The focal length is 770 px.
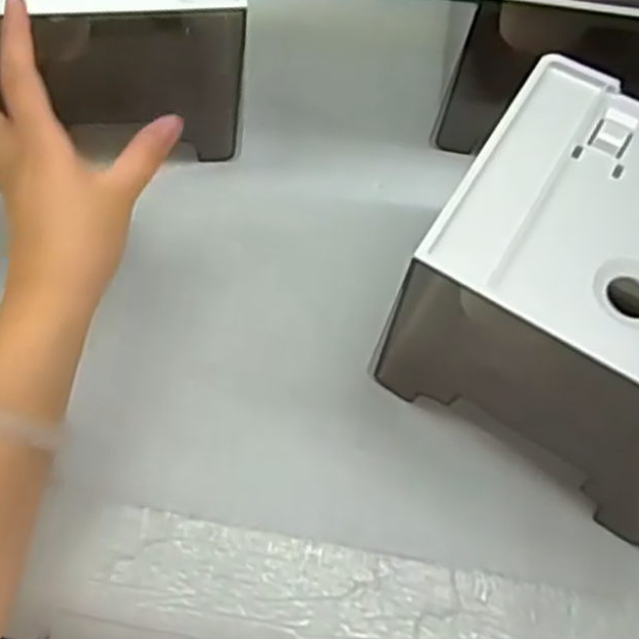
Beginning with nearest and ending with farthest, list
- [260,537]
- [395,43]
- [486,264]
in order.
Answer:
[486,264] < [260,537] < [395,43]

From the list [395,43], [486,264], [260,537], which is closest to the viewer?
[486,264]

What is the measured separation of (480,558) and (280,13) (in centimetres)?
39.0

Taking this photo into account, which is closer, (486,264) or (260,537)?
(486,264)

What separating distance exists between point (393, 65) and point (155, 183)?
19.4 centimetres

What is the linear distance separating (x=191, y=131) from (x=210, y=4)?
0.119m

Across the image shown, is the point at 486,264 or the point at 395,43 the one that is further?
the point at 395,43

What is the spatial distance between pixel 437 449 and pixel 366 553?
6.7 cm

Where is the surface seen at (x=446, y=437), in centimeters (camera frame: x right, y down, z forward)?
(6.4, 5.8, 44.9)

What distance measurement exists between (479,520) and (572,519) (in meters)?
0.046

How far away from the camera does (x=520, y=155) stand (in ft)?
1.168

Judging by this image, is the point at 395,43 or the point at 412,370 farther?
the point at 395,43

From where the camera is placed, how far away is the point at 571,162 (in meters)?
0.360

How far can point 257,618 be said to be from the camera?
399mm

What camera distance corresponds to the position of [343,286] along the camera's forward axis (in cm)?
47.9

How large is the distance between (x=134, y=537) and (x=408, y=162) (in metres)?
0.283

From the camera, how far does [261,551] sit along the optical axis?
41.2 cm

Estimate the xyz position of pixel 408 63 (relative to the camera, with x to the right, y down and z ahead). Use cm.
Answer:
(6.2, -18.5, 54.6)

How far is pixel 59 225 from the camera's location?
355 millimetres

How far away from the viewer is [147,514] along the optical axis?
0.409m

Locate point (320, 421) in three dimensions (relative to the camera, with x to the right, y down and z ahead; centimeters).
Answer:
(-0.3, 5.2, 44.8)

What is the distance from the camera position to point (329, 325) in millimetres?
470

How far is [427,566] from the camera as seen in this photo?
420 mm
